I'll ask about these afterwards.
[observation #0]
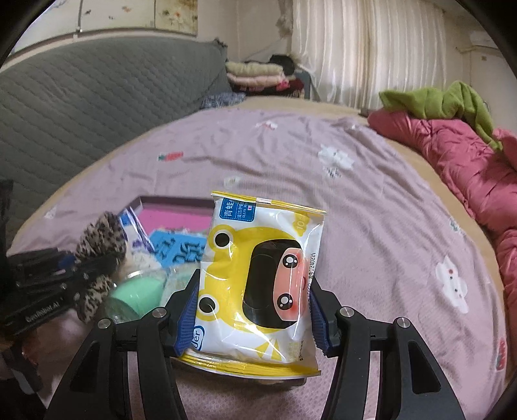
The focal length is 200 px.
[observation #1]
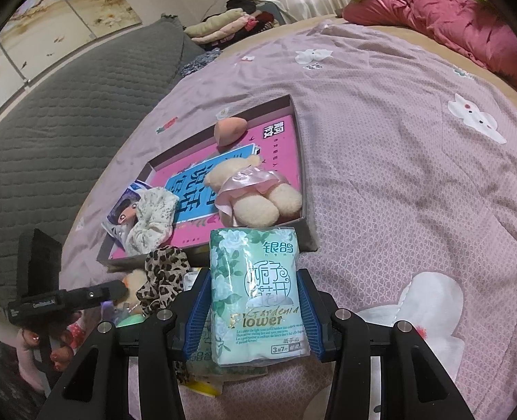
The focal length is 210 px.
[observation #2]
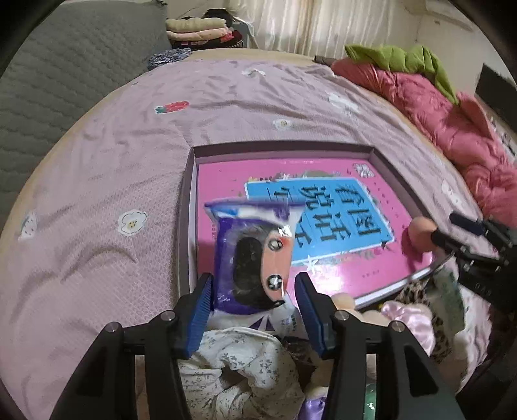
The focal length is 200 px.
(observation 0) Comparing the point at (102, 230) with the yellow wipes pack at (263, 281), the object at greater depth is the point at (102, 230).
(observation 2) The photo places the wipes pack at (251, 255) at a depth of 11.8cm.
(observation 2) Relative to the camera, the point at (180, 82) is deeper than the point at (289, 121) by 9.8cm.
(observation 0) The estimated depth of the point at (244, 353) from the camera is 8.1cm.
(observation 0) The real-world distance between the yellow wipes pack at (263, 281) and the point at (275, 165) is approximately 35.2cm.
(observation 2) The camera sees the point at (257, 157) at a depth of 26.9cm.
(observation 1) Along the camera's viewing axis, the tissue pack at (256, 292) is 10.0cm out.
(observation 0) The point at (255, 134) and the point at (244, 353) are 59.9cm apart.
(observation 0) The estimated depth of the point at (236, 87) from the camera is 151.5cm.
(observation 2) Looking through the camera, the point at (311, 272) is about 17.6cm away.
